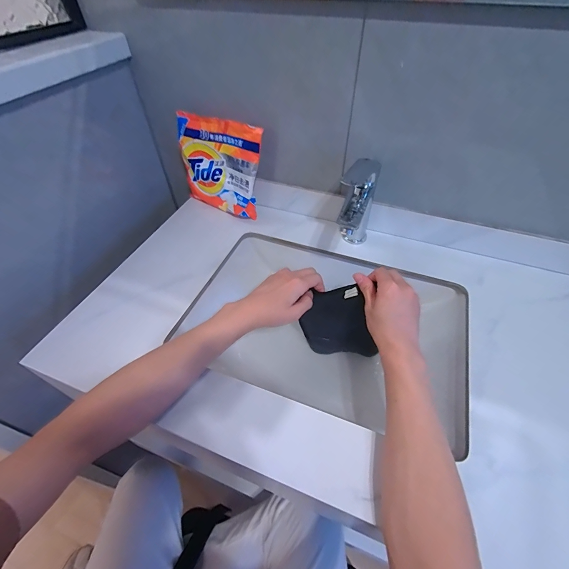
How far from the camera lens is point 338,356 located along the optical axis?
0.58 metres

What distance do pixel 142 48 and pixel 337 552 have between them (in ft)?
3.17

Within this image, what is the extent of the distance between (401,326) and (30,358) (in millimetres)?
539

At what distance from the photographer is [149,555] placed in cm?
51.1

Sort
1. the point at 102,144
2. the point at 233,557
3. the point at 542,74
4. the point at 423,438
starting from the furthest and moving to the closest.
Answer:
the point at 102,144 > the point at 233,557 > the point at 542,74 > the point at 423,438

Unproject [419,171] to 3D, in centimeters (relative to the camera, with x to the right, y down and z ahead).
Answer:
(23.8, -19.8, 53.1)

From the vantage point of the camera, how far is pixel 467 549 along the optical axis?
0.846 ft

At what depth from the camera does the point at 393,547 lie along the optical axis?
28.5 centimetres

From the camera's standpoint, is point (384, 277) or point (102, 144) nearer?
point (384, 277)

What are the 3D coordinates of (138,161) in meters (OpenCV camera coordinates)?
(-0.323, -0.273, 0.680)

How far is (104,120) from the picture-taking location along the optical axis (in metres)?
0.58

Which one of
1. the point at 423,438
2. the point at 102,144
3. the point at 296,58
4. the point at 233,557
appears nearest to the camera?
the point at 423,438

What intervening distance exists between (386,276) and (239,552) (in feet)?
1.78

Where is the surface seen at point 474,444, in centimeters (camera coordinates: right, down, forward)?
(23.5, 19.7, 37.0)

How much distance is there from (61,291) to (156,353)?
1.048 ft

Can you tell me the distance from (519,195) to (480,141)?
0.388ft

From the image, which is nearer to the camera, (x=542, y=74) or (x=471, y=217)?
(x=542, y=74)

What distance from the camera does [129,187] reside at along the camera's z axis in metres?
0.68

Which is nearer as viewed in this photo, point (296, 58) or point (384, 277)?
point (384, 277)

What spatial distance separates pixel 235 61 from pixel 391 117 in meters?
0.28

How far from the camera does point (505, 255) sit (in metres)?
0.57

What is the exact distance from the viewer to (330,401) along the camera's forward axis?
20.20 inches

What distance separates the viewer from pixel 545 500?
1.103 feet
